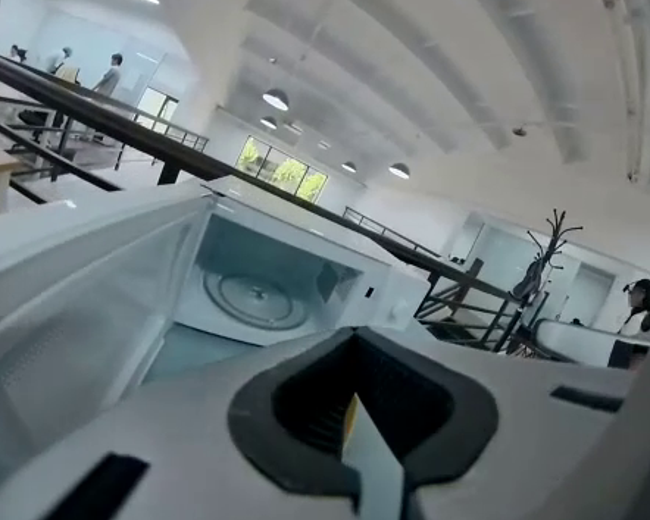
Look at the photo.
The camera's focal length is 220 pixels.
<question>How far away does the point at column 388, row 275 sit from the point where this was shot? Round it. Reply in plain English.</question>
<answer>Looking through the camera, the point at column 388, row 275 is about 41 centimeters away.</answer>
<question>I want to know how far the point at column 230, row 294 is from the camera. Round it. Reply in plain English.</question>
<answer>The point at column 230, row 294 is at a depth of 46 centimeters.</answer>
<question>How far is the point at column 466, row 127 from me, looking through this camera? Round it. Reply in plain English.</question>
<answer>From the viewpoint of this photo, the point at column 466, row 127 is 330 centimeters away.</answer>
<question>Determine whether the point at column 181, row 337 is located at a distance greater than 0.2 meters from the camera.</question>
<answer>yes</answer>
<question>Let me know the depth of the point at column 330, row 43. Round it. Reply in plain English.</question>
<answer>From the lens, the point at column 330, row 43 is about 277 centimeters away.</answer>
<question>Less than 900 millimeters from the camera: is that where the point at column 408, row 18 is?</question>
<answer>no</answer>
